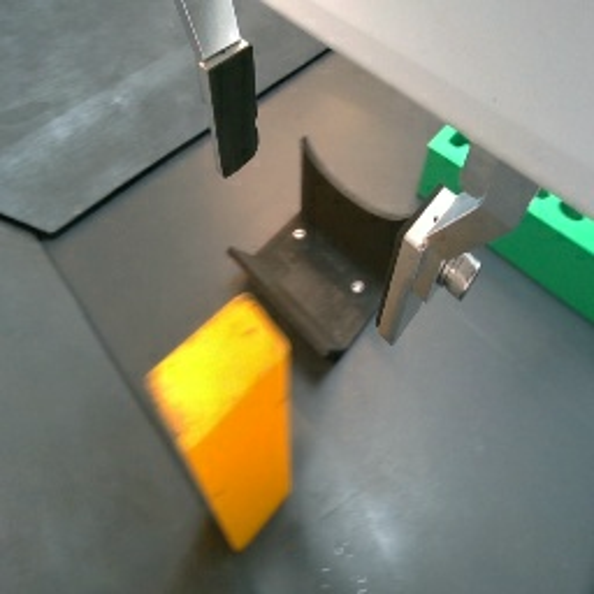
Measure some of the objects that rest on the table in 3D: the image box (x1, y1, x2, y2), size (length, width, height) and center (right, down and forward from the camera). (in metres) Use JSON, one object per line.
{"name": "yellow wooden block", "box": [146, 295, 290, 550], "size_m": [0.052, 0.035, 0.150], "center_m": [-0.031, 0.067, 0.206]}
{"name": "black curved bracket", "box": [230, 139, 406, 357], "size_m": [0.117, 0.108, 0.055], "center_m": [0.015, -0.023, 0.334]}

